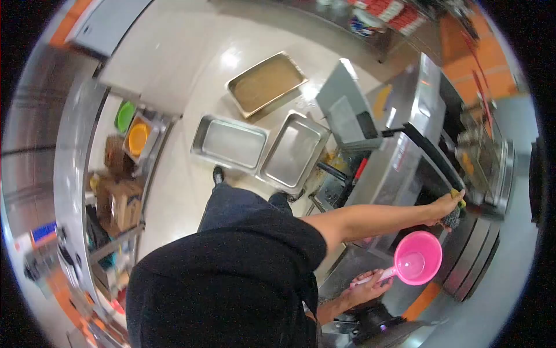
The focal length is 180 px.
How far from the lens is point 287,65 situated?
1076 millimetres

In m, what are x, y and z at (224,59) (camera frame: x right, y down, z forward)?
(-0.432, -1.116, 1.299)

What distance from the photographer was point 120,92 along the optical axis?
38.24 inches

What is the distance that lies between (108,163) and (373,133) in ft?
6.25

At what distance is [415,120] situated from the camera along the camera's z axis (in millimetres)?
433

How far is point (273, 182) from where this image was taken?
1246mm

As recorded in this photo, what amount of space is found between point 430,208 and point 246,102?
4.019 ft

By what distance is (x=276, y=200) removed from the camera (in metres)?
1.24

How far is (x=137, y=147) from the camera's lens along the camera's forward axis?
1074mm

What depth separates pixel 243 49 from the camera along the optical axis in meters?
1.30

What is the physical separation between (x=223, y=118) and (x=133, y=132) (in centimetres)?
77.3

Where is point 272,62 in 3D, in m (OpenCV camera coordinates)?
(0.003, -0.862, 1.077)

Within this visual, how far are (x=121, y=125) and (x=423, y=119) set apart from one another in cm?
192.3

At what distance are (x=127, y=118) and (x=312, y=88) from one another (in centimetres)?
157.4

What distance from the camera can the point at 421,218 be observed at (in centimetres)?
27.7

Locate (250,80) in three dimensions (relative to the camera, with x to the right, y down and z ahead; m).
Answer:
(-0.152, -0.736, 1.131)

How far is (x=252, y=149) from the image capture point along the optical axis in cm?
127.8

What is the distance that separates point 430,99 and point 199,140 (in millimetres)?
1416
